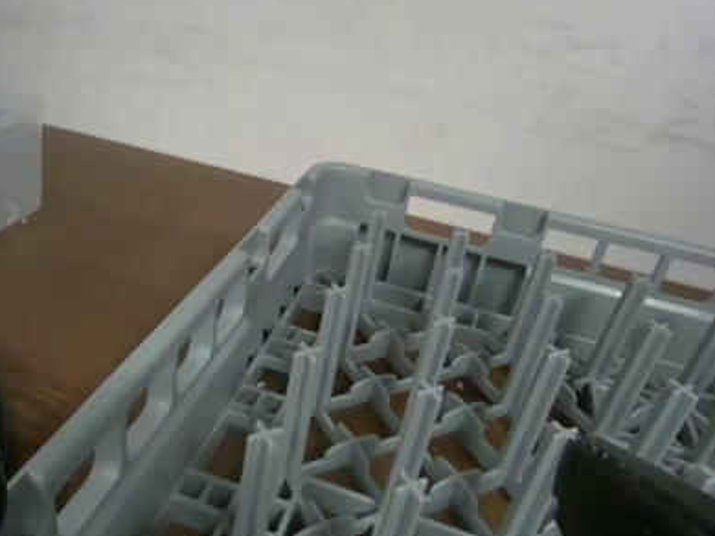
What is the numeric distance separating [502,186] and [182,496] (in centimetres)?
44.7

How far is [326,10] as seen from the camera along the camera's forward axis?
0.571 meters

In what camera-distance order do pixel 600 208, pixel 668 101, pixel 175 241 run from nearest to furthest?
pixel 175 241, pixel 668 101, pixel 600 208

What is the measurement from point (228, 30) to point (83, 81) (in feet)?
0.659

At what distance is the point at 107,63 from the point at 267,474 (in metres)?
0.572

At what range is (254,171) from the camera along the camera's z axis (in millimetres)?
663

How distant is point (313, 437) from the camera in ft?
1.066

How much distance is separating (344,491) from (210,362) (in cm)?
8.8

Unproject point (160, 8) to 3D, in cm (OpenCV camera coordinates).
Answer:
(-20.9, -27.7, 60.4)

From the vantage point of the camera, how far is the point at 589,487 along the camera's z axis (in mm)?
92

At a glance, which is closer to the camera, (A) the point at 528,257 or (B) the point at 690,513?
(B) the point at 690,513

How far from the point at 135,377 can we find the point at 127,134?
543 millimetres

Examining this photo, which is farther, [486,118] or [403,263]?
[486,118]

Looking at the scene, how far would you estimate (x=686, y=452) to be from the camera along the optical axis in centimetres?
36.9

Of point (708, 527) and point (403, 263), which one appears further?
point (403, 263)

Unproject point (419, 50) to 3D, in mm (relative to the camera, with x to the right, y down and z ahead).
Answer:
(57, -206, 569)

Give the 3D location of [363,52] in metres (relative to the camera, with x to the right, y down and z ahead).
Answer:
(0.004, -0.211, 0.580)

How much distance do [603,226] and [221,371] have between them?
0.276m

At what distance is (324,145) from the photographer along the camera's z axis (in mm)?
631

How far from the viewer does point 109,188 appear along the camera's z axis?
57.1 centimetres

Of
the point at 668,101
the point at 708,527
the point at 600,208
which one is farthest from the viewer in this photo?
the point at 600,208

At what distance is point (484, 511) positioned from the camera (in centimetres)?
30.9

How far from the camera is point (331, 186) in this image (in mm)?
440
